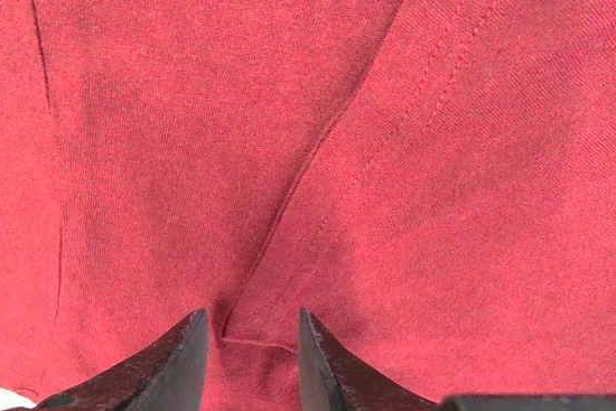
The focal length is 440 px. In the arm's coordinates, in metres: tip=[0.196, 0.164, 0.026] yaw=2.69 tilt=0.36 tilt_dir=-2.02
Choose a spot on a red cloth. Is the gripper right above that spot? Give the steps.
Red cloth: pixel (393, 167)
Where the gripper would land: (252, 298)
Gap right in the picture ~ 0.044 m
Gap up in the picture ~ 0.048 m
Picture right, in the arm's axes = (cos(yaw), sin(yaw)) = (cos(2.69), sin(2.69)) = (-0.900, 0.436)
Picture up, in the arm's axes = (-sin(yaw), cos(yaw)) = (-0.436, -0.900)
Move = gap right * picture right + gap up * picture up = 0.044 * (-0.900, 0.436) + 0.048 * (-0.436, -0.900) = (-0.061, -0.024) m
Goal = tip + move = (0.196, 0.164) + (-0.061, -0.024) = (0.135, 0.140) m
Distance to move = sqrt((-0.061)**2 + (-0.024)**2) = 0.066 m
Lined up (within 0.02 m)? 0.066 >= 0.02, so no
